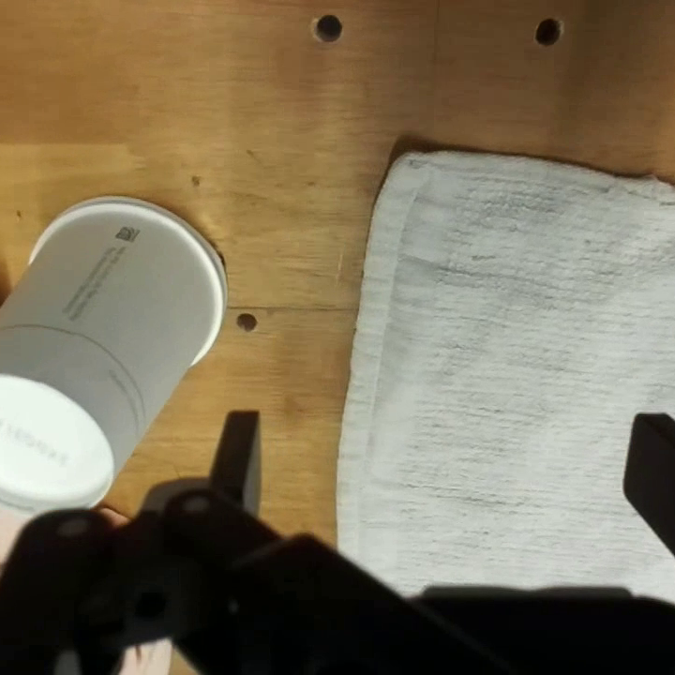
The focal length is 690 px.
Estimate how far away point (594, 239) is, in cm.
28.9
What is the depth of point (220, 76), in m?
0.270
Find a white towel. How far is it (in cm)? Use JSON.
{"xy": [587, 298], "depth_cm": 30.1}
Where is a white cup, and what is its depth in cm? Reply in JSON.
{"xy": [103, 326], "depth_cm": 23.9}
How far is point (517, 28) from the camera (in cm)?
25.1
